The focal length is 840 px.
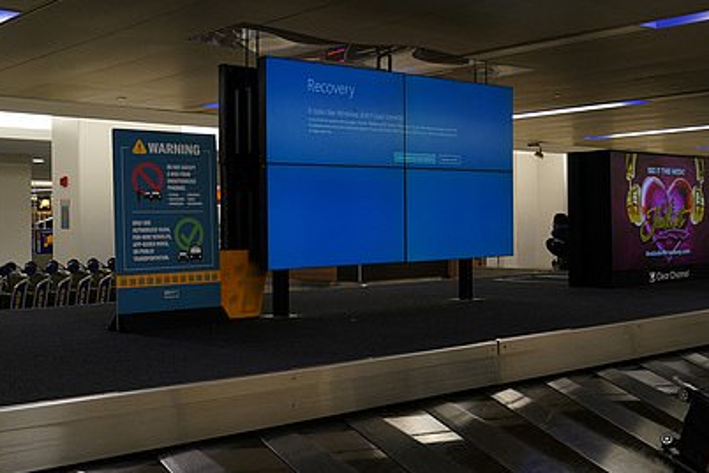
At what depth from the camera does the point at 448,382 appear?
15.2ft

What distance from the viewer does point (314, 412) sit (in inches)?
161

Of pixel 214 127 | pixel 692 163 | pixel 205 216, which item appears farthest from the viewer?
pixel 214 127

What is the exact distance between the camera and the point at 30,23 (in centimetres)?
820

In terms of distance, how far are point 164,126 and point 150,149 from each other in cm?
1044

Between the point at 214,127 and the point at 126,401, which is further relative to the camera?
the point at 214,127

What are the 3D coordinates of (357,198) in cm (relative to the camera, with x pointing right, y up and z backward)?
(2, 31, -674)

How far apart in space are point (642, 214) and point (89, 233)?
10514mm

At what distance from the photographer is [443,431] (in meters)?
4.23

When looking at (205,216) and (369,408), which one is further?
(205,216)

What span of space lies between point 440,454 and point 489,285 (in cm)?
582

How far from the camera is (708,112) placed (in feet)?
49.0

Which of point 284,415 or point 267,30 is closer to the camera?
point 284,415

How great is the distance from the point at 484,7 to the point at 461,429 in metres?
4.57

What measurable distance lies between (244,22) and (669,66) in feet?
18.9

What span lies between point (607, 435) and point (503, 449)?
74 centimetres

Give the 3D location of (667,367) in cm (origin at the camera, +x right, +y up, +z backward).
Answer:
(219, -92, -583)

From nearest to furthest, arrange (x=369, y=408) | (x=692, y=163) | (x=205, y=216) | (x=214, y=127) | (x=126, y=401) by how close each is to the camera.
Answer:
(x=126, y=401) → (x=369, y=408) → (x=205, y=216) → (x=692, y=163) → (x=214, y=127)

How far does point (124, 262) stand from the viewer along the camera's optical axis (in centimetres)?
578

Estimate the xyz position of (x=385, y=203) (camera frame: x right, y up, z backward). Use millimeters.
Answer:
(256, 270, -6897)

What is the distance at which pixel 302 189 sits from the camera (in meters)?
6.47

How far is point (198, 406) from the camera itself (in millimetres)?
3721

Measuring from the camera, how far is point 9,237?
20.6 metres
